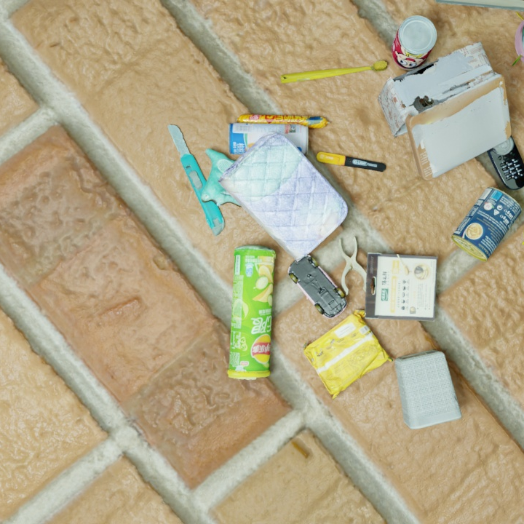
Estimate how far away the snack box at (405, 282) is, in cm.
115.3
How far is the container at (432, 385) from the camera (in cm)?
113.8
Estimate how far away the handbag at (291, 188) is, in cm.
111.3
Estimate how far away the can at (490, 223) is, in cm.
116.0
